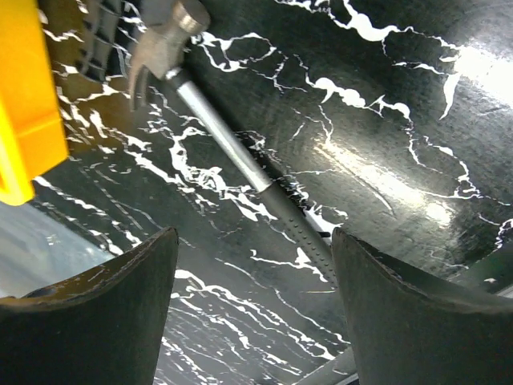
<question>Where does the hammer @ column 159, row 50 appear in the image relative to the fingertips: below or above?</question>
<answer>above</answer>
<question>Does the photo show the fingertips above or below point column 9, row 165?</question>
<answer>below</answer>
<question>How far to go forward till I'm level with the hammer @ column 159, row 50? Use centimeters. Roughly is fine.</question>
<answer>10 centimeters</answer>
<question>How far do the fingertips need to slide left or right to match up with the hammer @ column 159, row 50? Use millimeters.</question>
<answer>55 millimeters to the left</answer>
